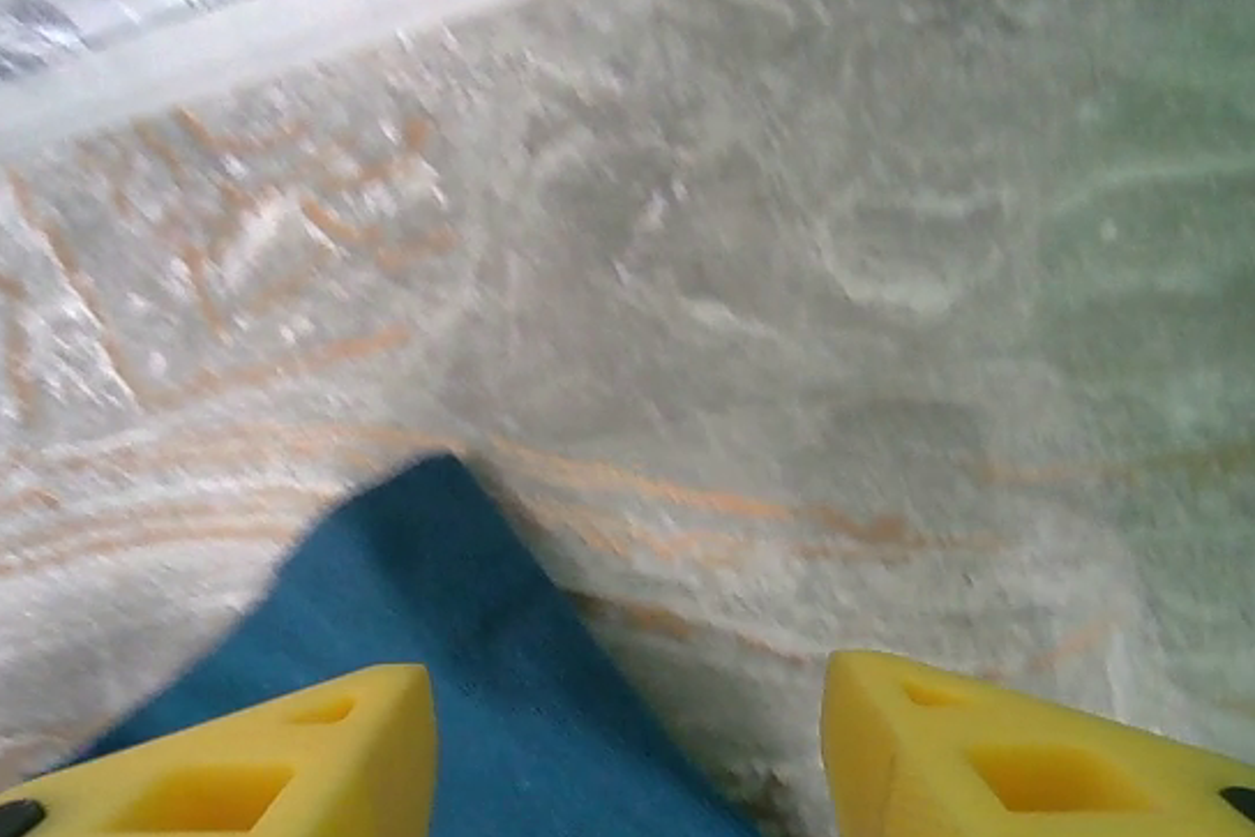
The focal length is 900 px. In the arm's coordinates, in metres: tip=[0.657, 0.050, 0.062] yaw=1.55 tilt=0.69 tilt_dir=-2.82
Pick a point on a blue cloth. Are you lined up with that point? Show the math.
Blue cloth: pixel (570, 805)
Going straight down, the gripper lands at: (693, 656)
Offset right in the picture ~ -0.019 m
Offset up in the picture ~ -0.019 m
Picture right, in the arm's axes = (cos(yaw), sin(yaw)) = (cos(1.55), sin(1.55)) = (0.021, 1.000)
Picture up, in the arm's axes = (-sin(yaw), cos(yaw)) = (-1.000, 0.021)
Move = offset right * picture right + offset up * picture up = -0.019 * (0.021, 1.000) + (-0.019) * (-1.000, 0.021) = (0.019, -0.019) m
Goal = tip + move = (0.657, 0.050) + (0.019, -0.019) = (0.676, 0.031) m
Length of the move = sqrt(0.019**2 + (-0.019)**2) = 0.027 m
Lined up (within 0.02 m)? 0.027 >= 0.02, so no
